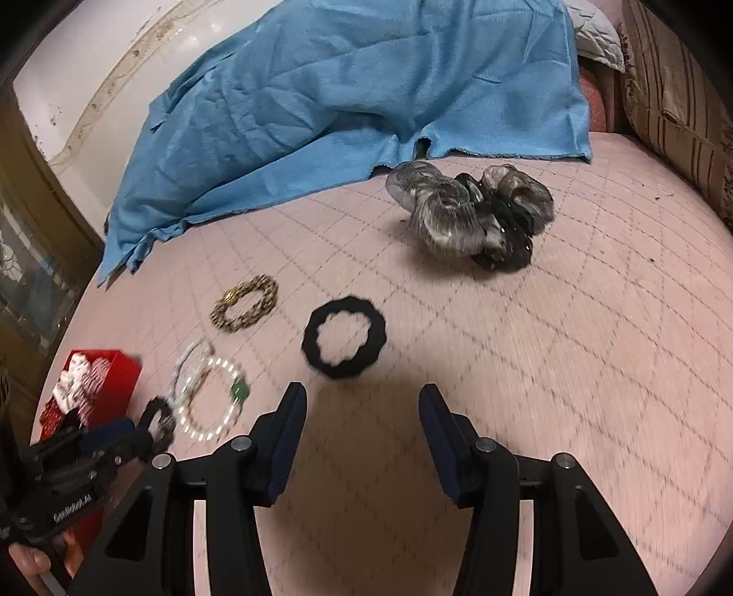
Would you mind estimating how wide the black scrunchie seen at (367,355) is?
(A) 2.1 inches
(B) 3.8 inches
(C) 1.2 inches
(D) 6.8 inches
A
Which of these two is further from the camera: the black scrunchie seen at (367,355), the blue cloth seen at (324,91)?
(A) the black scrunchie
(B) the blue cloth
B
